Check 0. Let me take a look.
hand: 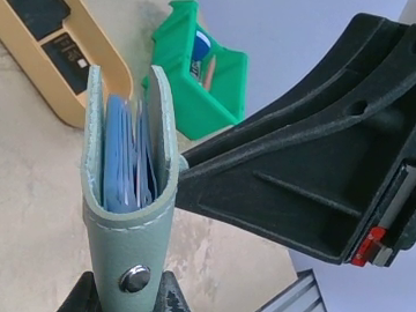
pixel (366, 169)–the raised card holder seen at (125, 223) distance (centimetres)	15
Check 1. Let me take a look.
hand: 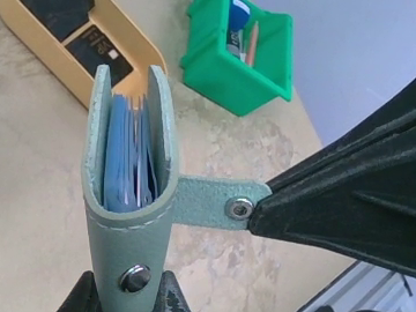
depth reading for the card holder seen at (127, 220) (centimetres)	9
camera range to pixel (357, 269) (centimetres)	72
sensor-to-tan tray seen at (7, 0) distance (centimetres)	46
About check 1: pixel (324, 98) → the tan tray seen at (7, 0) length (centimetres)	49
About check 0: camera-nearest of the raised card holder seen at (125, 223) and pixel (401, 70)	raised card holder seen at (125, 223)
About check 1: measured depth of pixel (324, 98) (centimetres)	79
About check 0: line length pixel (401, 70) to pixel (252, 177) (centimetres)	7
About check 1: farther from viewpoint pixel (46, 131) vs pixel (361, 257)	pixel (46, 131)
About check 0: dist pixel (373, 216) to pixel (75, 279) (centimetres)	34
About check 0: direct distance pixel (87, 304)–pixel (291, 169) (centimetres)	13
